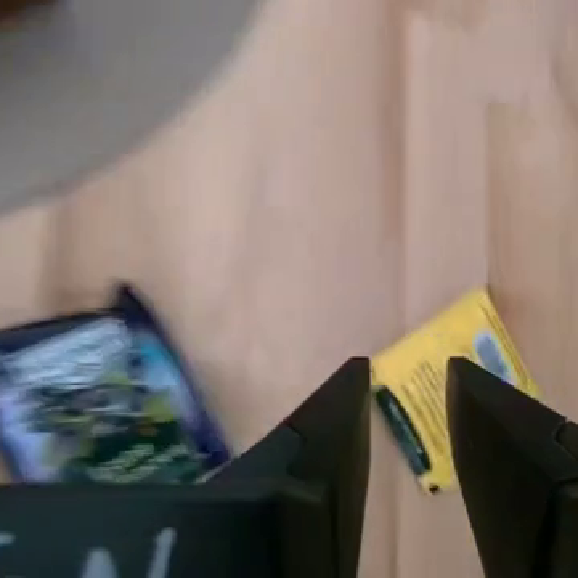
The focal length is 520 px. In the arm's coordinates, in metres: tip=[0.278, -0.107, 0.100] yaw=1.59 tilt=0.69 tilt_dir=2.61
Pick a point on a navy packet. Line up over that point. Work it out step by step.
Navy packet: pixel (87, 400)
Going straight down, the gripper lands at: (283, 398)
Error right in the image ≈ -0.068 m
Error up in the image ≈ -0.002 m
Image right, in the arm's axes = (cos(yaw), sin(yaw)) = (cos(1.59), sin(1.59)) = (-0.019, 1.000)
Image up, in the arm's axes = (-sin(yaw), cos(yaw)) = (-1.000, -0.019)
Move = error right · image right + error up · image up = -0.068 · (-0.019, 1.000) + (-0.002) · (-1.000, -0.019) = (0.003, -0.068) m
Goal = tip + move = (0.278, -0.107) + (0.003, -0.068) = (0.281, -0.175) m
Distance to move = √(0.003² + (-0.068)²) = 0.068 m
Lined up before the move (within 0.02 m)? 0.068 ≥ 0.02, so no
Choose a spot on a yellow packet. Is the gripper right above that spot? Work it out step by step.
Yellow packet: pixel (419, 373)
Going straight down, the gripper lands at: (283, 398)
Error right in the image ≈ 0.059 m
Error up in the image ≈ 0.011 m
Image right, in the arm's axes = (cos(yaw), sin(yaw)) = (cos(1.59), sin(1.59)) = (-0.019, 1.000)
Image up, in the arm's axes = (-sin(yaw), cos(yaw)) = (-1.000, -0.019)
Move = error right · image right + error up · image up = 0.059 · (-0.019, 1.000) + 0.011 · (-1.000, -0.019) = (-0.012, 0.059) m
Goal = tip + move = (0.278, -0.107) + (-0.012, 0.059) = (0.266, -0.048) m
Distance to move = √((-0.012)² + 0.059²) = 0.060 m
Lined up (within 0.02 m)? 0.060 ≥ 0.02, so no
